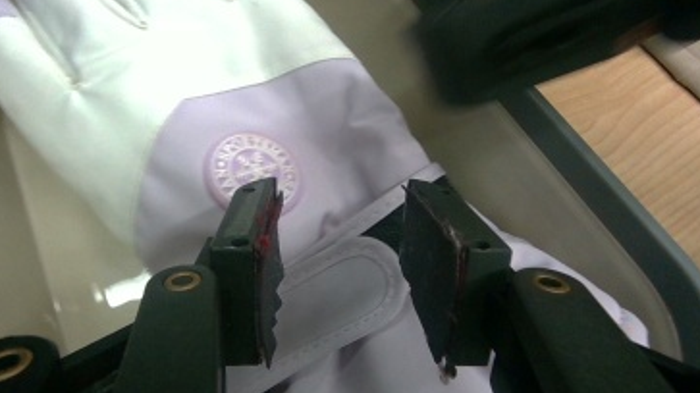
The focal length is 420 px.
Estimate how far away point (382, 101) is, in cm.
12.5
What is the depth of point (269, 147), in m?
0.121
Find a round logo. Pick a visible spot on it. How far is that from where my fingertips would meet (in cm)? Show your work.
Where the fingertips would meet: at (338, 228), depth ≈ 11.4 cm
Round logo: at (255, 170), depth ≈ 11.6 cm
Forward = object depth - fingertip depth = 11.6 - 11.4 = 0.2 cm
Right of the fingertips ≈ -2.3 cm
Down from the fingertips ≈ -1.6 cm
Distance = √(forward² + right² + down²) = √(0.2² + (-2.3)² + (-1.6)²) = 2.8 cm
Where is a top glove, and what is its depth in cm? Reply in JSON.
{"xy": [184, 114], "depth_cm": 11.6}
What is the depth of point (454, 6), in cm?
9.1
